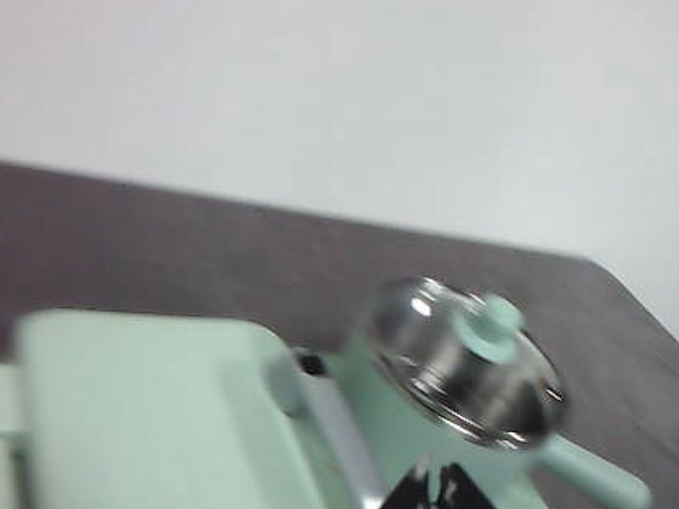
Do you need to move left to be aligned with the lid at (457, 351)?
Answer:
Nope
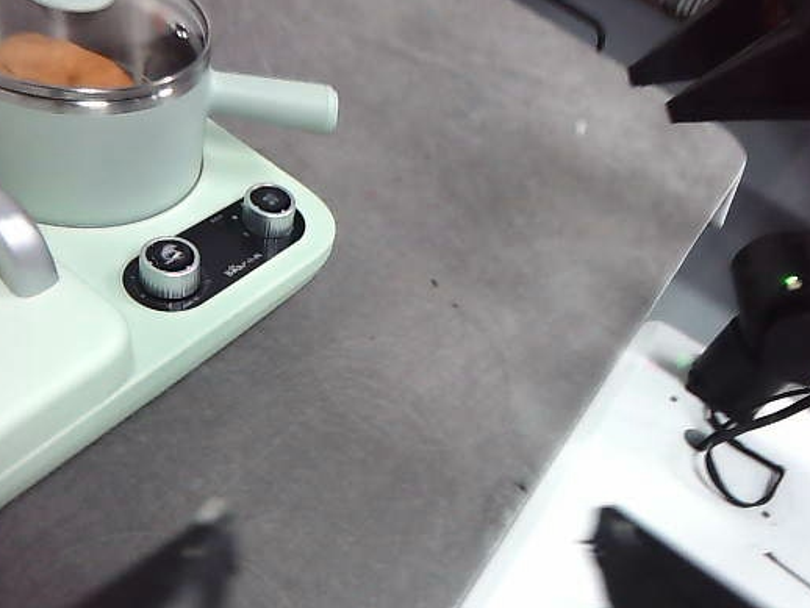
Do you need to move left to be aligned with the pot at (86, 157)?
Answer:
Yep
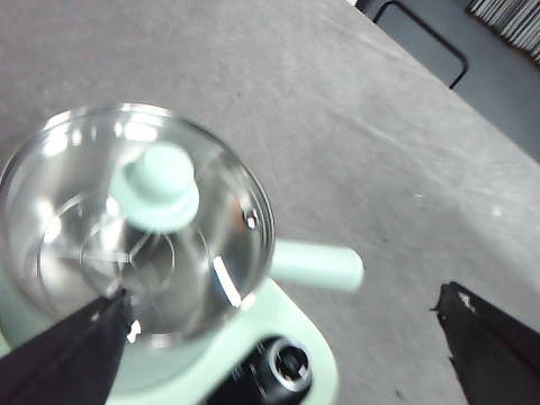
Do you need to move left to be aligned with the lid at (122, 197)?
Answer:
Yep
